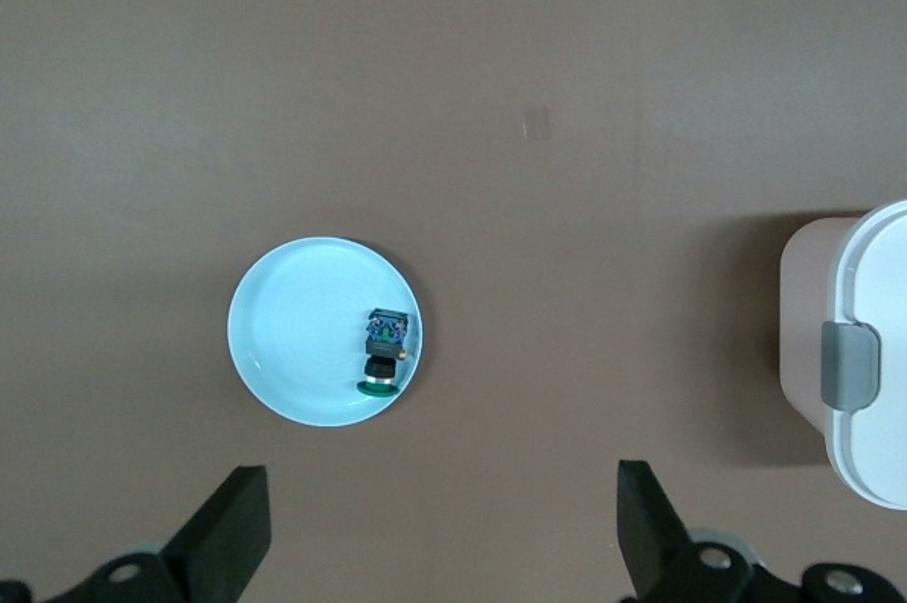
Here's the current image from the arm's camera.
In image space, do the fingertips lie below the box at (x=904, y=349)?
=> yep
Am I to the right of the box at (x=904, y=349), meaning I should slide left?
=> nope
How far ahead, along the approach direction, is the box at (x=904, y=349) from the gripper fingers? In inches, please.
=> 10.3 inches
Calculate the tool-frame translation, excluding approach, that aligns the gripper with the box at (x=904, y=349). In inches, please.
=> right: 12.5 inches, down: 1.3 inches
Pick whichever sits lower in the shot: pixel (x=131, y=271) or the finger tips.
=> the finger tips
